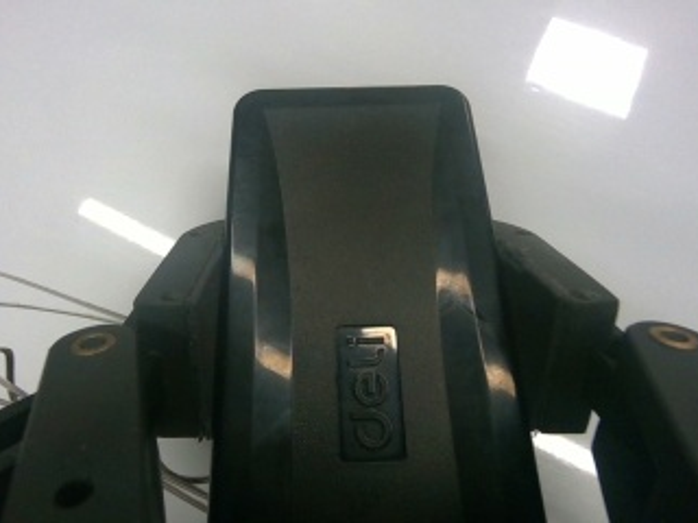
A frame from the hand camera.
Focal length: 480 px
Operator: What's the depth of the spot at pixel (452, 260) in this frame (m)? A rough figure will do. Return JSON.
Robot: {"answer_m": 0.08}
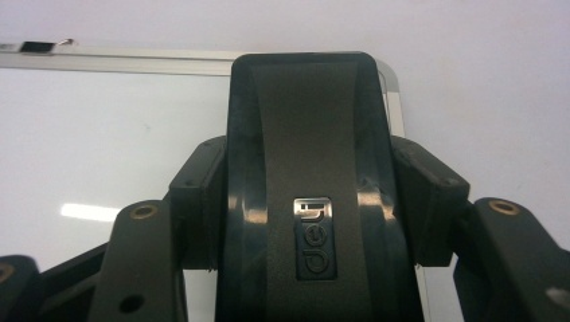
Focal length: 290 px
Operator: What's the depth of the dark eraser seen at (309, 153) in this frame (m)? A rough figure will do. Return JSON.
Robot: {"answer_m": 0.08}
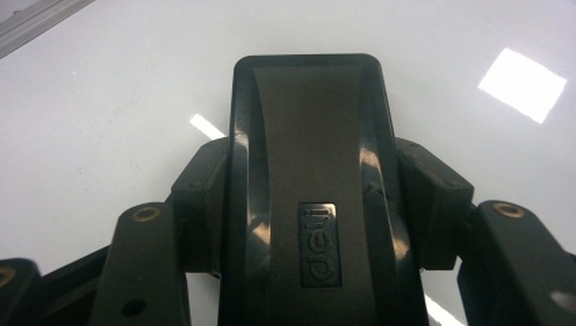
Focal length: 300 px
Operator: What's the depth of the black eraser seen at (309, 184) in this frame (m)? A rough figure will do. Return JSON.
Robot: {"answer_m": 0.08}
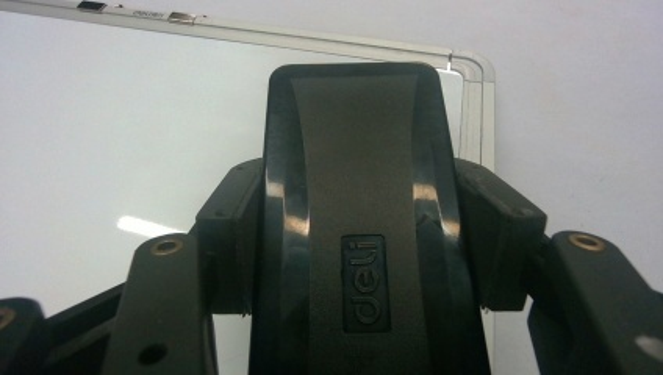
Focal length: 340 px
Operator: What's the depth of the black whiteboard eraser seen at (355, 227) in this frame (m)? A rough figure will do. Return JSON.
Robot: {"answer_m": 0.08}
